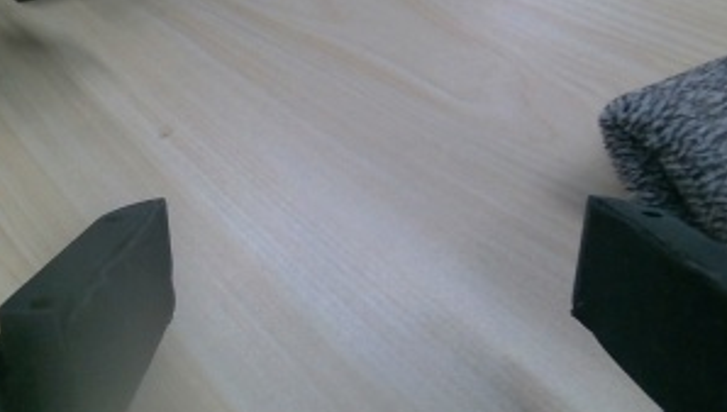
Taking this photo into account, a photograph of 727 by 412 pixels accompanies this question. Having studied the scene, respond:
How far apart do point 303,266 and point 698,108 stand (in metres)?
0.11

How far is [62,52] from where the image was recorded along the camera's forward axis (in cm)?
23.4

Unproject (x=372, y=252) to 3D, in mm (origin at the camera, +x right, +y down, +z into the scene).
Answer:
(2, 14, 157)

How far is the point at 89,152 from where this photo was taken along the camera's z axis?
19.4cm

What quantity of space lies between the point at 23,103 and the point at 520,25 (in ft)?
0.69

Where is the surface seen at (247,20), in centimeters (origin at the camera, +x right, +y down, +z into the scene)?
(-5.2, -8.3, 23.2)

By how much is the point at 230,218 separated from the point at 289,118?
0.151 feet

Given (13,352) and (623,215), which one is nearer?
(13,352)

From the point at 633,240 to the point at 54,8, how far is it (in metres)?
0.28

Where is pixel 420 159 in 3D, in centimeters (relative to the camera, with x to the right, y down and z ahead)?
(1.8, -1.5, 17.6)

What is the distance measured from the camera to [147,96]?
20.9 centimetres

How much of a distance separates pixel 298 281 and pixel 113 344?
0.273 ft

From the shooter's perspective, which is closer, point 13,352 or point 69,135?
point 13,352

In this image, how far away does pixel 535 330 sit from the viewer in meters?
0.14

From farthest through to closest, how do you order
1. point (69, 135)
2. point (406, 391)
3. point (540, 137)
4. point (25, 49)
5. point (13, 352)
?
point (25, 49) > point (69, 135) > point (540, 137) > point (406, 391) > point (13, 352)

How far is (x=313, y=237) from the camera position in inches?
6.38

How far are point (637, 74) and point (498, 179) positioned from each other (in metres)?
0.07

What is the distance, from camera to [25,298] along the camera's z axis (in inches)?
2.44

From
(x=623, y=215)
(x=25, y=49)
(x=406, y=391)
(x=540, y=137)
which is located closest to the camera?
(x=623, y=215)

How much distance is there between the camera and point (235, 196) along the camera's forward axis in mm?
174

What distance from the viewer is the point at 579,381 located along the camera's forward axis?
0.13 metres

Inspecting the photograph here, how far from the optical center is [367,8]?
0.23 metres

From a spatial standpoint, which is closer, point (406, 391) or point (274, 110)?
point (406, 391)
